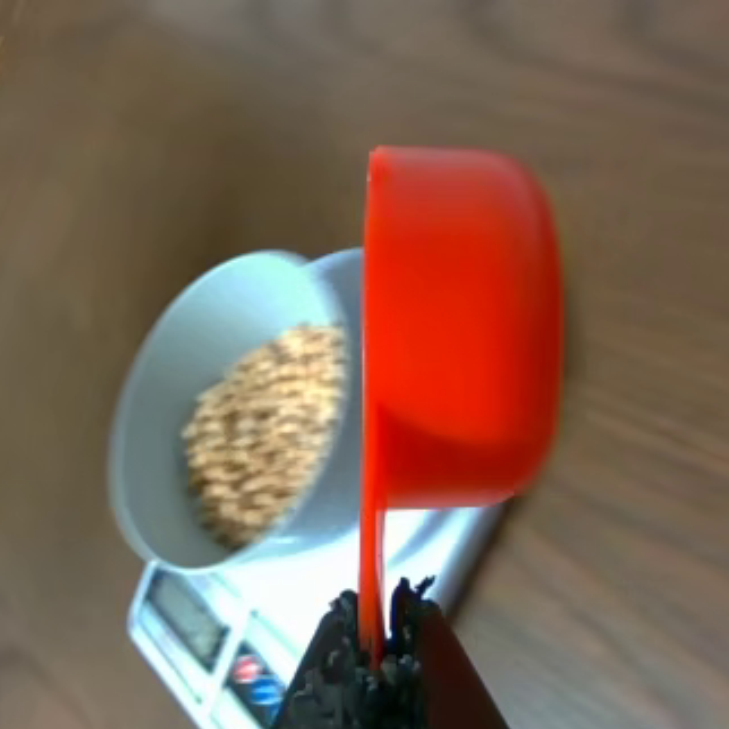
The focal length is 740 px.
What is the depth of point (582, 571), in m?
0.253
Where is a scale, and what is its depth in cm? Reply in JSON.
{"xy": [220, 623], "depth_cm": 32.6}
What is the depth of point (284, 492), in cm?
28.0
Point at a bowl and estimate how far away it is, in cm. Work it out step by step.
Pixel: (266, 293)
Edge pixels: (234, 259), (234, 562)
Size in pixels = 562 − 259 = 303 px
Physical size ≈ 11.7 cm
Depth = focal length × physical size / size in pixels = 740 × 11.7 / 303 = 28.6 cm
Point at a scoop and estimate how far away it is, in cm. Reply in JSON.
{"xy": [462, 256], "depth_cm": 10.6}
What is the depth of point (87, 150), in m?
0.611
